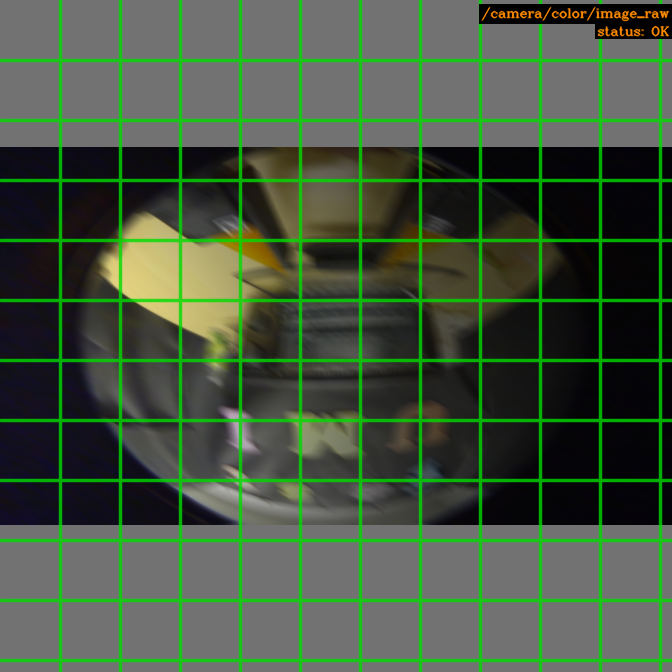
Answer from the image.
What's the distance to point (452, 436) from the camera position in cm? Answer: 58
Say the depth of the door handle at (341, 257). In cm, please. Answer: 14
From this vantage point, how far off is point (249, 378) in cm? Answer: 24
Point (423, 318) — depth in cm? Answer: 27
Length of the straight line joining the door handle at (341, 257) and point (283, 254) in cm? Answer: 5
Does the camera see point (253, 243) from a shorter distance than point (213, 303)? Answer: yes
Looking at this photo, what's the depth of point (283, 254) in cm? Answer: 12
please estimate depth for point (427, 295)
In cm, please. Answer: 34
